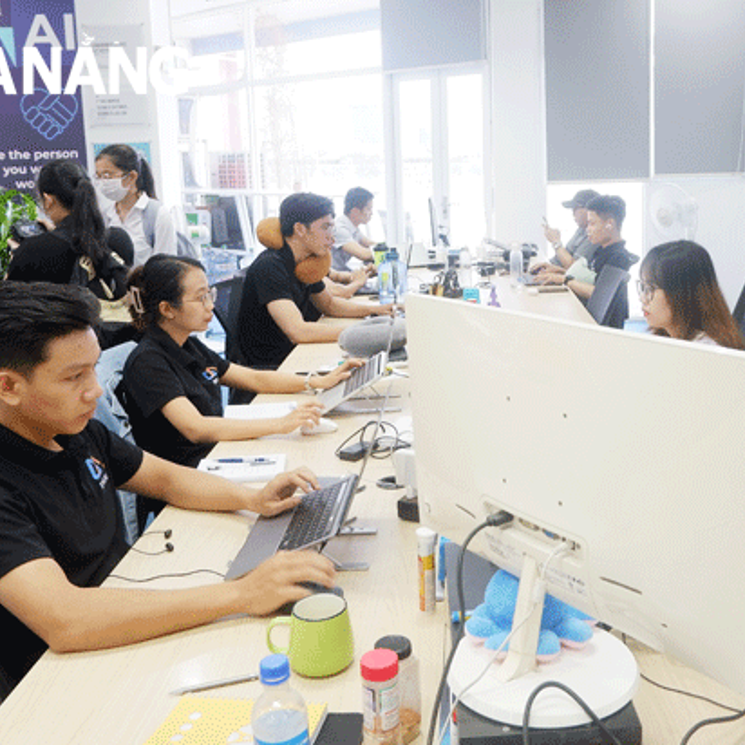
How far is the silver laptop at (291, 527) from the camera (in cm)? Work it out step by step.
Endpoints: (225, 575), (356, 488)
Actual size ≈ 30.7 cm
Size in pixels = √((356 - 225)² + (575 - 488)²) = 157 px
Focal length ≈ 930 px
Distance = focal length · actual size / size in pixels = 930 · 30.7 / 157 = 181.9 cm
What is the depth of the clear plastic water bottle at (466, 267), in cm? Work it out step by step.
Endpoints: (463, 247), (467, 287)
Actual size ≈ 28.3 cm
Size in pixels = √((467 - 463)² + (287 - 247)²) = 40 px
Distance = focal length · actual size / size in pixels = 930 · 28.3 / 40 = 658.0 cm
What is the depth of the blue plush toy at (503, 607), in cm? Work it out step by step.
Endpoints: (487, 583), (591, 638)
Actual size ≈ 14.7 cm
Size in pixels = √((591 - 487)² + (638 - 583)²) = 118 px
Distance = focal length · actual size / size in pixels = 930 · 14.7 / 118 = 115.9 cm
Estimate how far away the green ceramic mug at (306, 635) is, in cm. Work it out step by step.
Endpoints: (265, 636), (353, 637)
Actual size ≈ 12.5 cm
Size in pixels = √((353 - 265)² + (637 - 636)²) = 88 px
Distance = focal length · actual size / size in pixels = 930 · 12.5 / 88 = 132.1 cm
